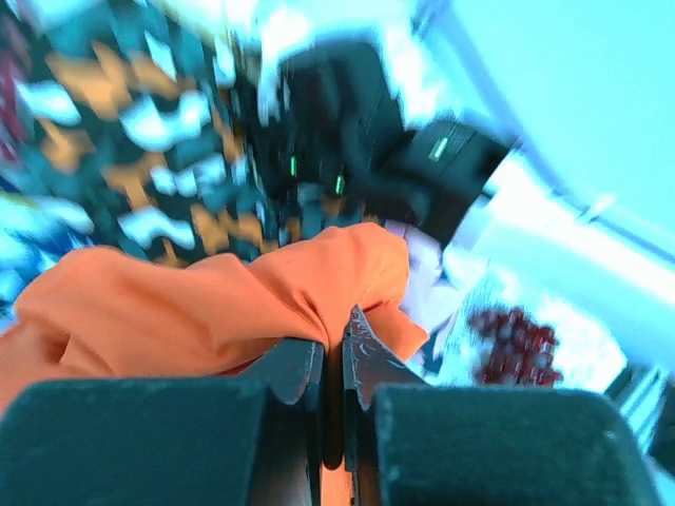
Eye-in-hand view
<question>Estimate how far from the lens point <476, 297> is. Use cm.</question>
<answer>It's 59.4 cm away.</answer>
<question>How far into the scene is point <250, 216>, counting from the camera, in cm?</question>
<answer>33.3 cm.</answer>
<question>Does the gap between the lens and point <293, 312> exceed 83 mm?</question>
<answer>yep</answer>
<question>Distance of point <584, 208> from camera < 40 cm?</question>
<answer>nope</answer>
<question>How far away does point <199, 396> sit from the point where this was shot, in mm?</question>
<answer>About 37 mm.</answer>
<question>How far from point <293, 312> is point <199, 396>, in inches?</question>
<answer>About 3.0 in.</answer>
